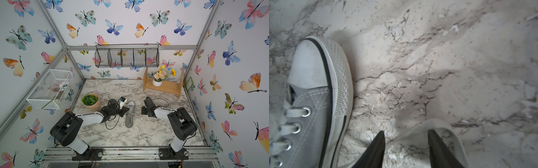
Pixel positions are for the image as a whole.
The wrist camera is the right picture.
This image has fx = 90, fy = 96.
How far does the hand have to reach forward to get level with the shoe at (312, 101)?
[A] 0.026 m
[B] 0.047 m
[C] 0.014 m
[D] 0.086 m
C
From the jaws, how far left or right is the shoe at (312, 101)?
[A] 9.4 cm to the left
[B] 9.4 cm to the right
A
